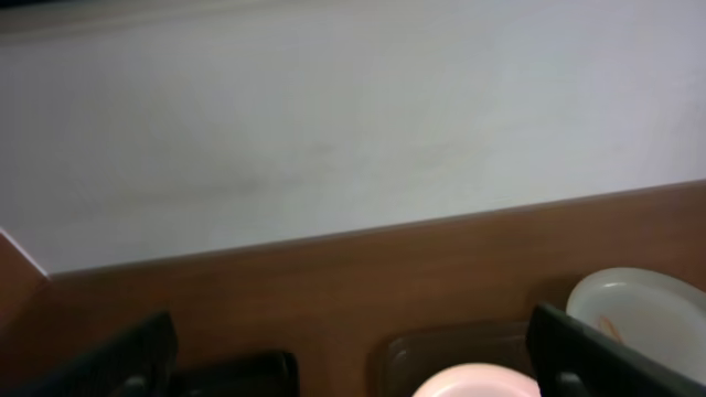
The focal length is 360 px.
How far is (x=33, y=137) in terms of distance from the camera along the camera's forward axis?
0.500 metres

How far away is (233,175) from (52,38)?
0.271 meters

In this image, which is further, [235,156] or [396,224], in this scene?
[396,224]

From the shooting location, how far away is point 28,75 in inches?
17.84

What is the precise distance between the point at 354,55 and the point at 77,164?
0.441 m

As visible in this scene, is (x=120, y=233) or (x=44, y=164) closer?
(x=44, y=164)

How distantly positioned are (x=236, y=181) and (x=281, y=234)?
5.05 inches

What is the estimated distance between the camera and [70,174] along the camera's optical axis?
0.539 m

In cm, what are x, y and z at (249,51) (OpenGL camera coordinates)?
(-13.2, 18.7, -45.0)

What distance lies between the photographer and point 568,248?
548mm

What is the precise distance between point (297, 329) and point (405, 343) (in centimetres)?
15.0

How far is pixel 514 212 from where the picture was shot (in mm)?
625

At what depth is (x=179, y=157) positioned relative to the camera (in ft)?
1.745

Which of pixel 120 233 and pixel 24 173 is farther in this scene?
pixel 120 233

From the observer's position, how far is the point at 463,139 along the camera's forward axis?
21.18 inches

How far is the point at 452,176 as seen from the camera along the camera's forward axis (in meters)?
0.578

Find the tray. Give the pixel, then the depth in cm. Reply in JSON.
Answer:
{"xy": [441, 347], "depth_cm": 44.5}

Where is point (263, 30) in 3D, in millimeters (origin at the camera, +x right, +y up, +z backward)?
(-112, 207, -437)
